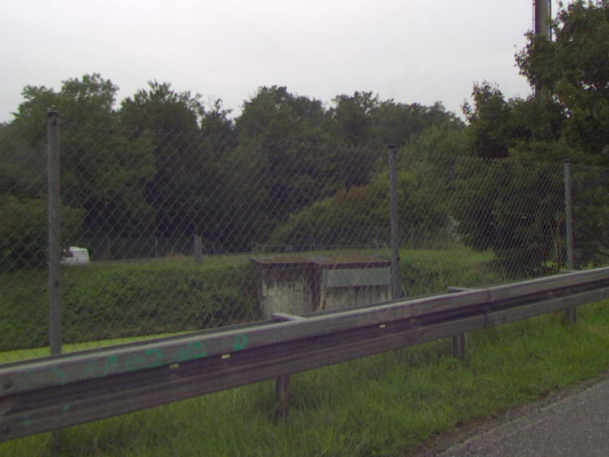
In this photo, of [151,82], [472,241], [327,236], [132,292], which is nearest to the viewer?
[472,241]

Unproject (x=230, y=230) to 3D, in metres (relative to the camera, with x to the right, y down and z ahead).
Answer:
(-8.67, 0.21, 78.19)

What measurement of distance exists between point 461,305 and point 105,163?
1471 inches

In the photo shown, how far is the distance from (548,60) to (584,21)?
1.30 metres

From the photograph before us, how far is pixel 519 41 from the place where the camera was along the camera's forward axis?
19589 millimetres

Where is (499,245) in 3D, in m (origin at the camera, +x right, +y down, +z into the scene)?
(5.65, 0.46, 19.91)

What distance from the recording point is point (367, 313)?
41205 mm

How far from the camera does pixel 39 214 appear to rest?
1494 inches

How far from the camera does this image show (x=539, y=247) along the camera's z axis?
17.2 metres

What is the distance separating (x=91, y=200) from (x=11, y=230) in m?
26.0

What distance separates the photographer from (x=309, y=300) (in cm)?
4187

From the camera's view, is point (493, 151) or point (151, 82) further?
point (151, 82)

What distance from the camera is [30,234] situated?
37.5 meters

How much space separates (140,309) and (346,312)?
1216 centimetres

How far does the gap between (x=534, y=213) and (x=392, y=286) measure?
980 inches

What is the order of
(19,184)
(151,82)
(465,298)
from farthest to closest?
(151,82)
(19,184)
(465,298)

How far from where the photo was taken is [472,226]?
18.3 m

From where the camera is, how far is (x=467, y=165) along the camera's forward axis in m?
18.4

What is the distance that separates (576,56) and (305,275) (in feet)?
85.9

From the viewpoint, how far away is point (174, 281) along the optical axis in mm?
40916

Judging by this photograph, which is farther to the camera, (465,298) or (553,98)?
(465,298)

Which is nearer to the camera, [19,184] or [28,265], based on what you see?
[28,265]

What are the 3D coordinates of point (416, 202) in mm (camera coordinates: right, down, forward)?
(8765, -2024, 53747)
